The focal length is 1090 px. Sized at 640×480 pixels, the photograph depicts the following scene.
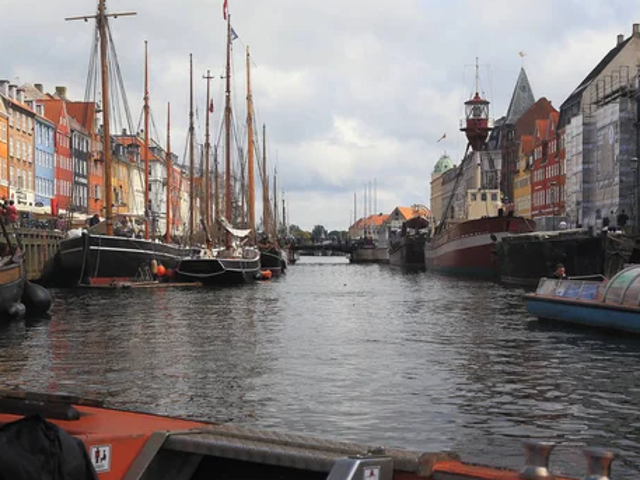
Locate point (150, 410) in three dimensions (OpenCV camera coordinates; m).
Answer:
(-2.66, 2.68, 17.09)

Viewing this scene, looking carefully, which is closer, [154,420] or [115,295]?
[154,420]

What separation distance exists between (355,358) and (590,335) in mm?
8733

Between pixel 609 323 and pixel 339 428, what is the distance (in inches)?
656

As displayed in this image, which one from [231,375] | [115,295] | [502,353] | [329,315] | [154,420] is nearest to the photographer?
[154,420]

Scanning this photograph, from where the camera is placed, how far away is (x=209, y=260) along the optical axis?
62.3 m

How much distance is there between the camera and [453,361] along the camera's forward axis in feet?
77.9

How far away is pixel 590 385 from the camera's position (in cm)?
1999

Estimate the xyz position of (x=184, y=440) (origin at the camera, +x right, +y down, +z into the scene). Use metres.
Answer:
(-0.92, 1.36, 7.41)

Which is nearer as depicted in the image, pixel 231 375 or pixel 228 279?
pixel 231 375

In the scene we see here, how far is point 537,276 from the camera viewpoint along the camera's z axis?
215ft

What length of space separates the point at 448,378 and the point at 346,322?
50.4ft

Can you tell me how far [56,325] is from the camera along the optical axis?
33.5 m

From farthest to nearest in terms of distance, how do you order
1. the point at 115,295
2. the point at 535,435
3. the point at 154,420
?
the point at 115,295
the point at 535,435
the point at 154,420

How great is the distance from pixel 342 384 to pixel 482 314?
1962 cm

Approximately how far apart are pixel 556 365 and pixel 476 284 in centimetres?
4316

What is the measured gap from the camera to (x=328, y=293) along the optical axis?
191 ft

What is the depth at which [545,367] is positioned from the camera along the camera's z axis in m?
22.7

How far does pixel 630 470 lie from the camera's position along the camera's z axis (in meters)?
12.8

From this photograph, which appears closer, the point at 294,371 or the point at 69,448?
the point at 69,448

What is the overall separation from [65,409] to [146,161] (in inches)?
2363

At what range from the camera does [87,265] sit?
186 feet

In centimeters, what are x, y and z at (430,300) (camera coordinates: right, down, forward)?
(500, 272, 4895)
